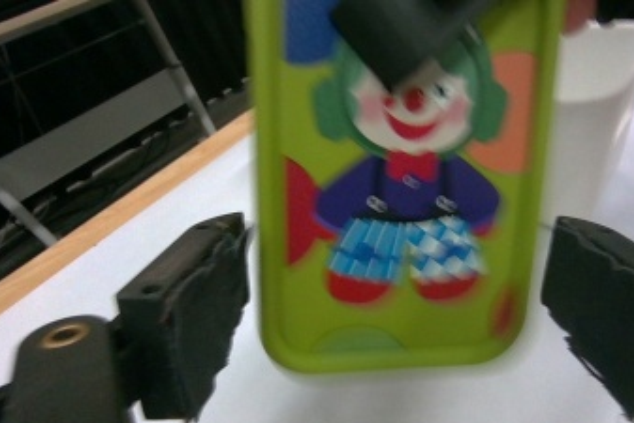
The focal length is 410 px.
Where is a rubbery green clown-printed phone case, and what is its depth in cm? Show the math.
Pixel: (399, 185)
Edges: (258, 186), (540, 186)
Span in pixels = 540 - 258 = 282 px
Physical span ≈ 7.1 cm
Distance = focal length * physical span / span in pixels = 410 * 7.1 / 282 = 10.3 cm
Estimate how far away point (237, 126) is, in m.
0.534
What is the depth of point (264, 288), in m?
0.104
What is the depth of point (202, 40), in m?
2.192
